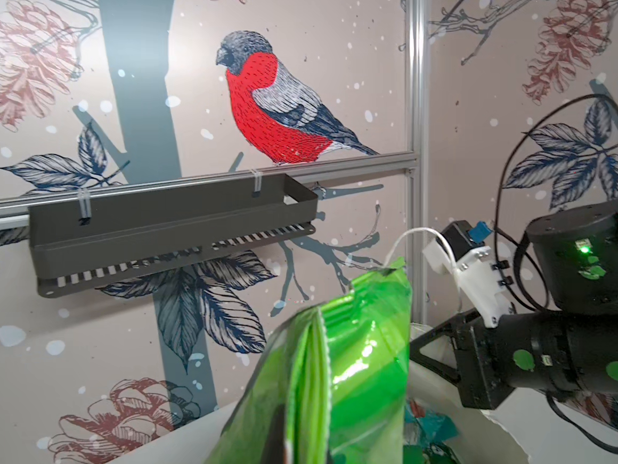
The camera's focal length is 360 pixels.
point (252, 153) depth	695 mm
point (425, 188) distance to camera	930 mm
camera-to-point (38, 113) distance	491 mm
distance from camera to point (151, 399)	650 mm
